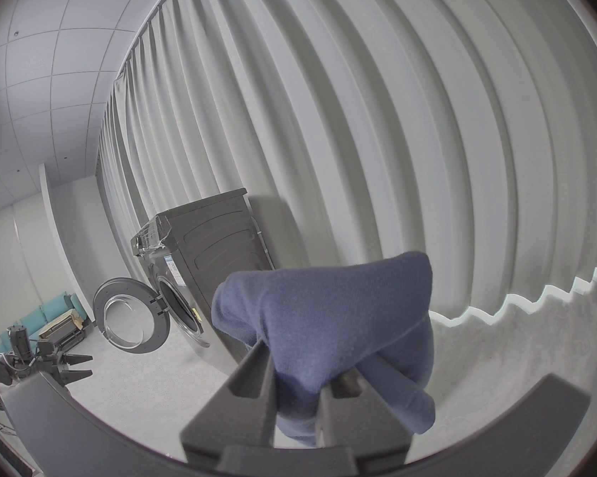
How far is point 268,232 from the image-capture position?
93.0 centimetres

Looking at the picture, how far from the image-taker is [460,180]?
51.3 cm

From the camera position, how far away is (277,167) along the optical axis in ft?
2.579

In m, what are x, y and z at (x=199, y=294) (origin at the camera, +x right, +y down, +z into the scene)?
(-0.324, 0.189, 0.549)

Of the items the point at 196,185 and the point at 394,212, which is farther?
the point at 196,185

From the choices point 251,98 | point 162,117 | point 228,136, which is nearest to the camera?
point 251,98

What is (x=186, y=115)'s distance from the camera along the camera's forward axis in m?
0.944

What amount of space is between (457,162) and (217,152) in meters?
1.123

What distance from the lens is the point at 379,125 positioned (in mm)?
555

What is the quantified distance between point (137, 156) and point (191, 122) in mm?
1055

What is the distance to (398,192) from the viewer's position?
2.035ft

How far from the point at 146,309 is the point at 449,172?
148.4 cm

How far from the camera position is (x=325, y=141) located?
663mm

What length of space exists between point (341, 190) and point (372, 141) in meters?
0.224

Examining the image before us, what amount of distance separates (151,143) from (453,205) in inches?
85.07

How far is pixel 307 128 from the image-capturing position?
722 millimetres

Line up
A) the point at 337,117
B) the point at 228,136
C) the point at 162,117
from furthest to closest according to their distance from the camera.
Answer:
the point at 162,117 → the point at 228,136 → the point at 337,117

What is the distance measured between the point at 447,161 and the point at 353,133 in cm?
36.9

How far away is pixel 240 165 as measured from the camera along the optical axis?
852 millimetres

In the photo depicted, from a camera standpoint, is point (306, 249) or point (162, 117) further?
point (162, 117)

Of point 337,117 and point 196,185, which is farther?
point 196,185

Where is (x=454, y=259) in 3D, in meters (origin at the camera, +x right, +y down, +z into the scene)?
(0.628, 0.088, 0.610)

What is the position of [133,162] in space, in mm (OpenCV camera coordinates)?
(-1698, -768, 1382)
